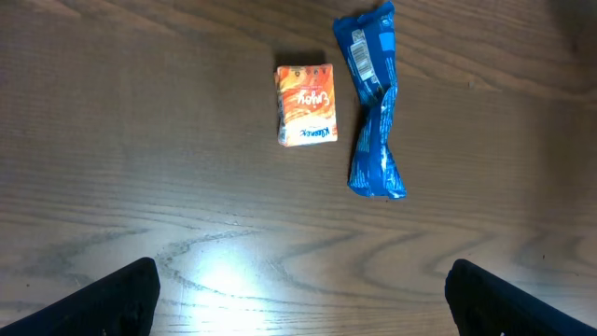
> What's the approach distance from the fingertips to the barcode seen at (359, 50) (millimeters)?
242
> to reach the barcode seen at (359, 50) do the jaws go right? True or false?
true
> Quick one: in the hand's frame, is the barcode seen at (359, 50) up or down from the tool line, and how far (millimeters)? Use signs: + is down.
-46
